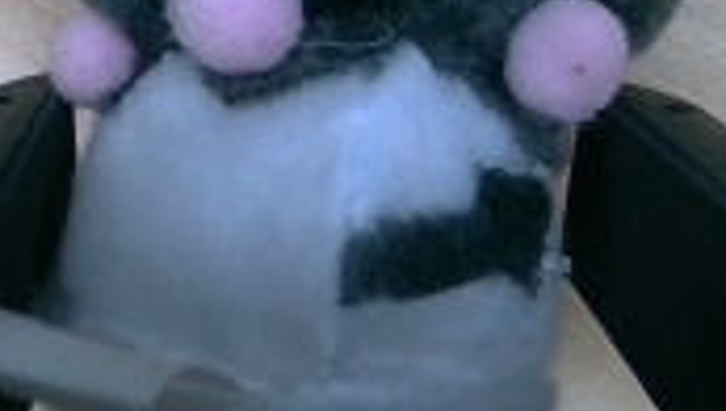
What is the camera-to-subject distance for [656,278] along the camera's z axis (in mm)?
88

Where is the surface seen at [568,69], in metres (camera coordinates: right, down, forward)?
(0.014, -0.010, 0.066)

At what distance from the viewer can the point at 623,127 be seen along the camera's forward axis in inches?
3.62

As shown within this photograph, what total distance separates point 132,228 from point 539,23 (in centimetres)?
3.3

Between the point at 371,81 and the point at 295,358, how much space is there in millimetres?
20

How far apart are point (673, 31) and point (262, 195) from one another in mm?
77

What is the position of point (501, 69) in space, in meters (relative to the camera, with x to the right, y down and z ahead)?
(0.010, -0.010, 0.068)

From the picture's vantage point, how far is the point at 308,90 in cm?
6.3

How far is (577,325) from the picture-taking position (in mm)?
126

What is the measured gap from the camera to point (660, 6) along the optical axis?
0.074 metres

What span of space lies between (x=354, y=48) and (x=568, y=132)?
0.75 inches

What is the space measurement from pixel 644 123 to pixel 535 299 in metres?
0.029

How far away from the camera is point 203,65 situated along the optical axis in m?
0.063

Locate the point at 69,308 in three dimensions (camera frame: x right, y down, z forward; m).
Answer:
(-0.024, 0.009, 0.074)

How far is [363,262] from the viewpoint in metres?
0.063

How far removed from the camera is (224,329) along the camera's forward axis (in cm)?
6.4

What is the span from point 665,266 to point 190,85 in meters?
0.047

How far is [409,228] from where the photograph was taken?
0.209ft
